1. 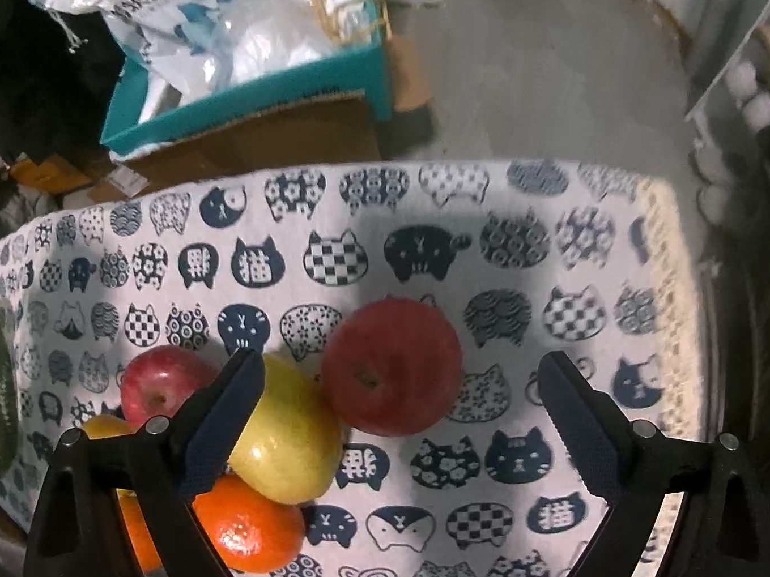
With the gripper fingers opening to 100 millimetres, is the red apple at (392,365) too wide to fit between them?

No

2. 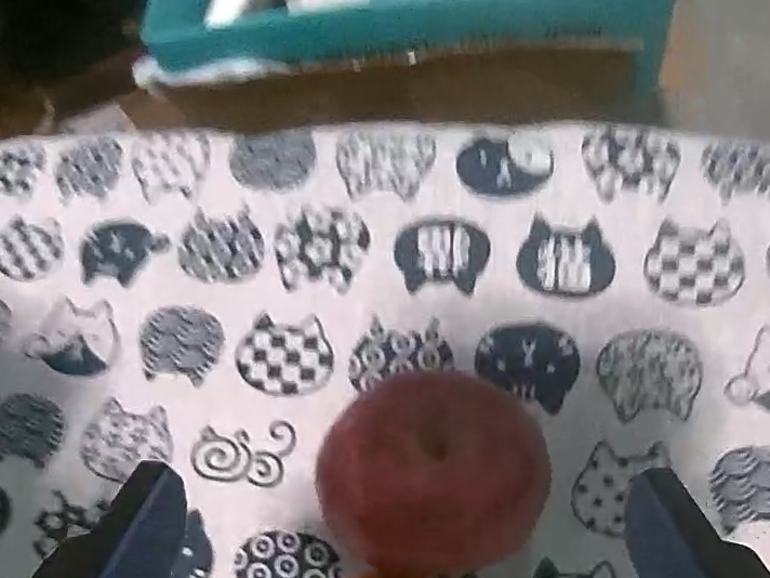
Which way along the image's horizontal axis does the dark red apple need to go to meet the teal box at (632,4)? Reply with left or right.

right

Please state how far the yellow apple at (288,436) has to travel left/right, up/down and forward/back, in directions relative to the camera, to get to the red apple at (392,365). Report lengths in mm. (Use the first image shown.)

right by 49, up by 37, forward by 3

